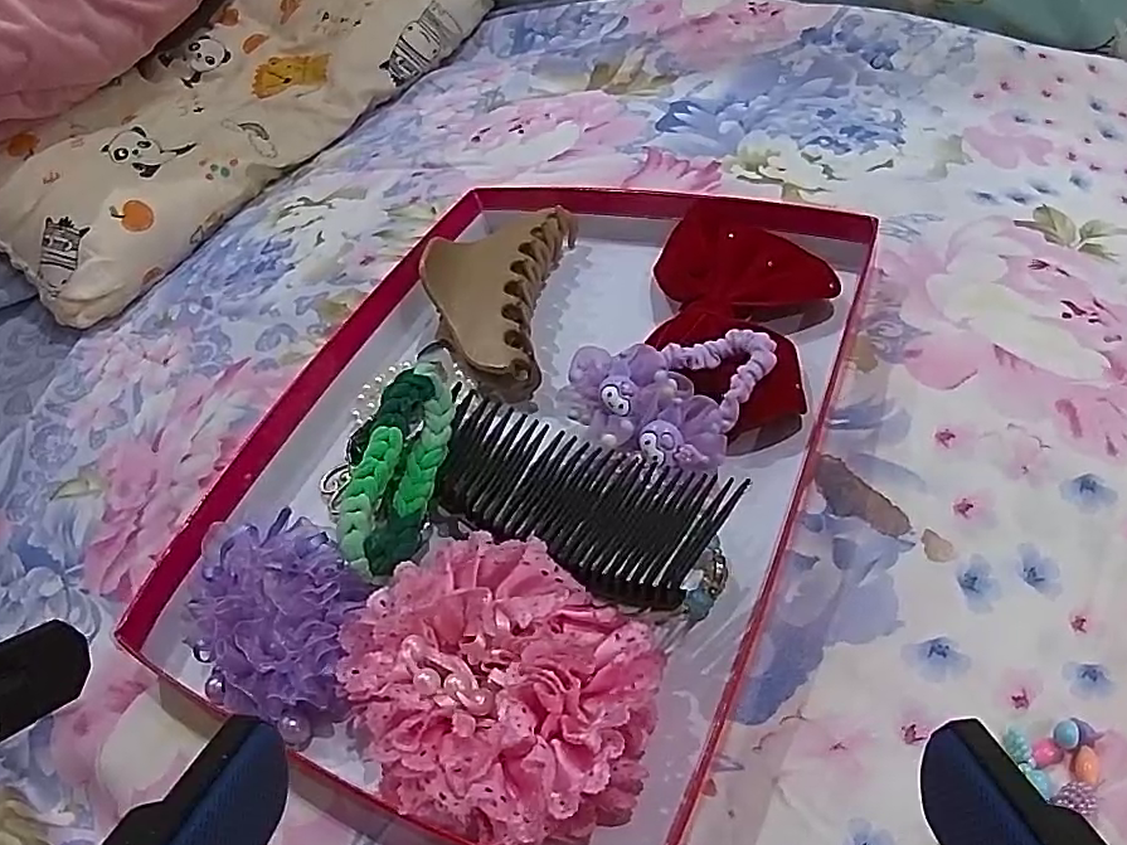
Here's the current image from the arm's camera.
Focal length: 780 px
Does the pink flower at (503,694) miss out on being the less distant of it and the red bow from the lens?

no

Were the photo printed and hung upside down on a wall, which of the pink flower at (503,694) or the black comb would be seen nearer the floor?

the black comb

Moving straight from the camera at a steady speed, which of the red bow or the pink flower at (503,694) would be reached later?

the red bow

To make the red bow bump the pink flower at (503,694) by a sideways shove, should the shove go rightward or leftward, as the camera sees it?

leftward

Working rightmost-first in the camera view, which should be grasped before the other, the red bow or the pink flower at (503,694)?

the red bow

